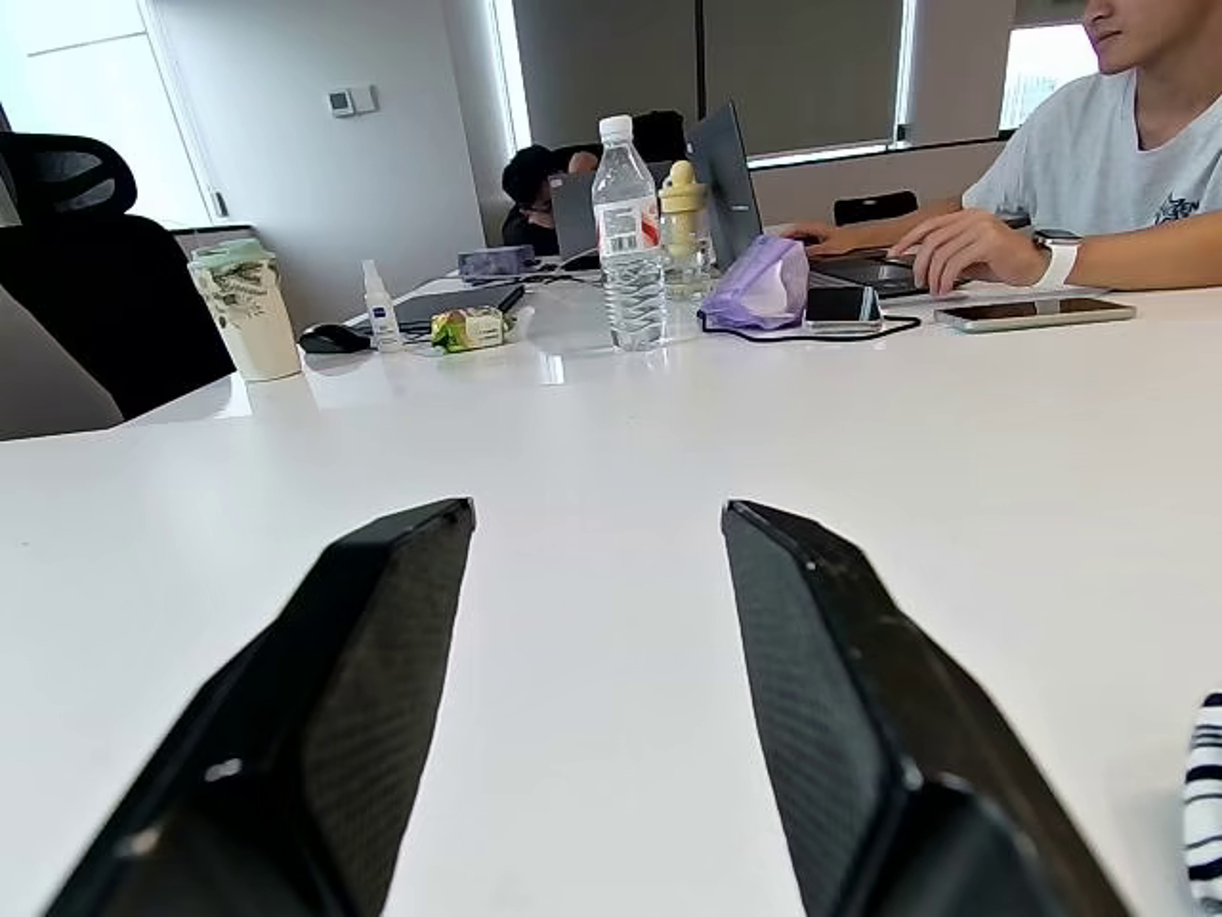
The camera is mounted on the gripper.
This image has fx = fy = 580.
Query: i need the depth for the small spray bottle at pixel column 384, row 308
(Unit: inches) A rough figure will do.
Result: 30 in
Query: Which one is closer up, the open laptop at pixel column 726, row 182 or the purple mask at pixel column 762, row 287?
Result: the purple mask
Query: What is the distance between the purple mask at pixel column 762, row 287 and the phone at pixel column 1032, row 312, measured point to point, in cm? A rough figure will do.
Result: 27 cm
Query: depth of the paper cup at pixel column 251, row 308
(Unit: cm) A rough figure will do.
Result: 66 cm
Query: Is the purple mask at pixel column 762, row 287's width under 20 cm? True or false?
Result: true
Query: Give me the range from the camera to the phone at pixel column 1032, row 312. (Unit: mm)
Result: 590 mm
